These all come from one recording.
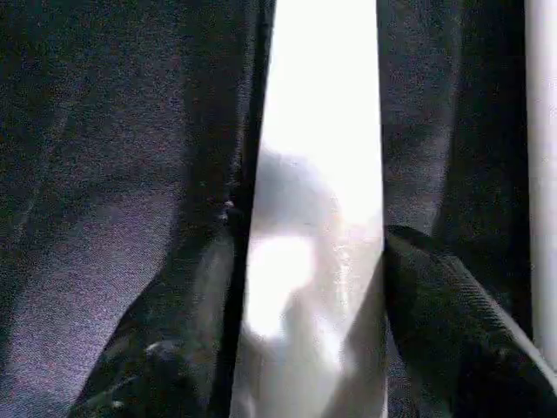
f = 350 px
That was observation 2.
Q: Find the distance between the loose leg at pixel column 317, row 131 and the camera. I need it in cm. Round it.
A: approx. 10 centimetres
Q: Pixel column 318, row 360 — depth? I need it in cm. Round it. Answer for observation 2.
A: approx. 8 centimetres
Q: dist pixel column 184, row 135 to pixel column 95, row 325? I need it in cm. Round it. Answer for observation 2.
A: approx. 7 centimetres
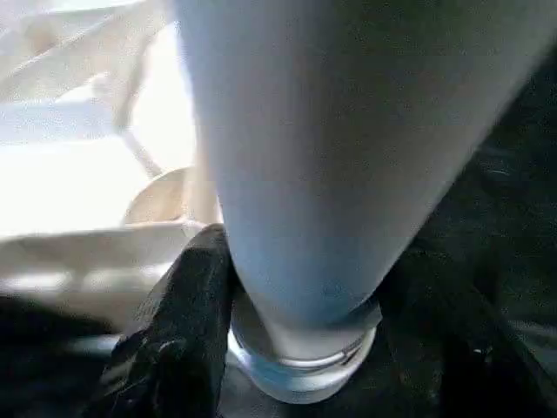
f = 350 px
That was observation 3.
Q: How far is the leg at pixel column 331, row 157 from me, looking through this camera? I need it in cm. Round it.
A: approx. 5 centimetres
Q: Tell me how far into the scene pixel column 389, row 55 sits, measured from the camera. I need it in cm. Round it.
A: approx. 4 centimetres
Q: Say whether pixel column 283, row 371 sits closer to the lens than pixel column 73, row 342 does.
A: yes
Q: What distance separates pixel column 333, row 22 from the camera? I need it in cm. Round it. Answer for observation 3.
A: approx. 4 centimetres
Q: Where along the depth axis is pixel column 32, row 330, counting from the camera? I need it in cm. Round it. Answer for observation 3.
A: approx. 17 centimetres
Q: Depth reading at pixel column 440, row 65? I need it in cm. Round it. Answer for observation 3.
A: approx. 4 centimetres
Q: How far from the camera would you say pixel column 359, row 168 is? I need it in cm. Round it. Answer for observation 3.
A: approx. 5 centimetres
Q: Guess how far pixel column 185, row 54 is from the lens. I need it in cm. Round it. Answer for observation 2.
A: approx. 13 centimetres
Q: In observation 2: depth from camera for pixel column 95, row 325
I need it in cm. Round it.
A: approx. 11 centimetres
